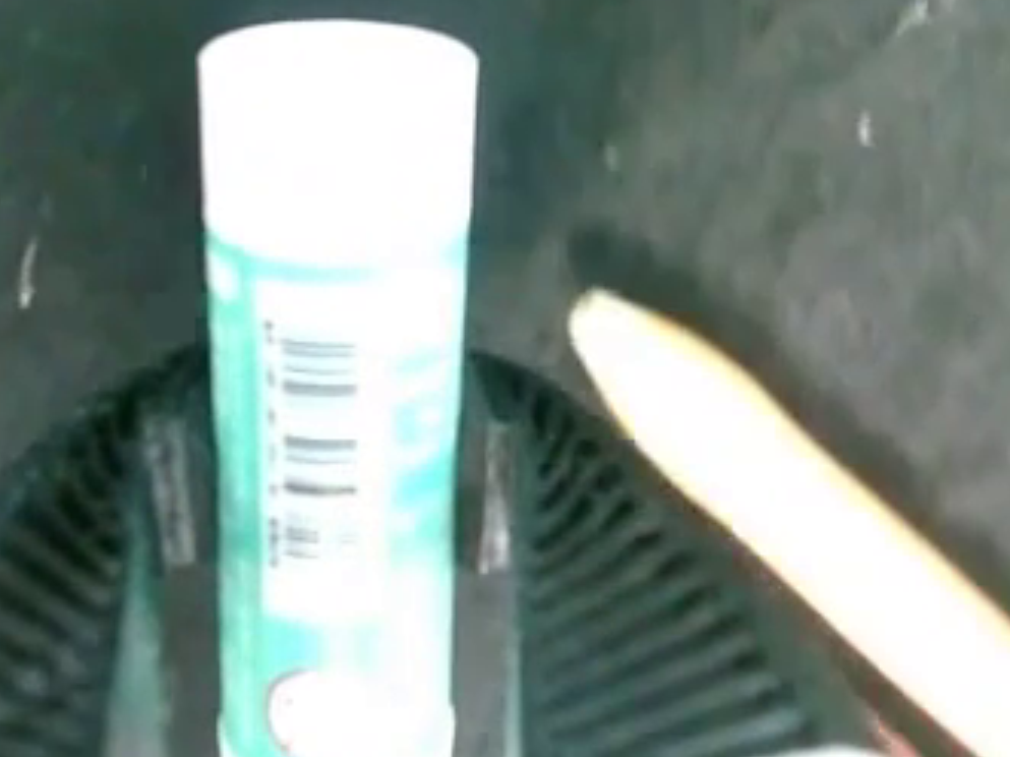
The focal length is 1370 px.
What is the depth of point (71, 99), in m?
0.129
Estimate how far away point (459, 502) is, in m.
0.129
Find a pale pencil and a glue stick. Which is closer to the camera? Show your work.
Pale pencil: pixel (852, 563), depth ≈ 13.8 cm
Glue stick: pixel (334, 291), depth ≈ 11.4 cm
Comparison: 11.4 < 13.8
Closer to the camera: glue stick
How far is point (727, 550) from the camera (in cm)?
10.5
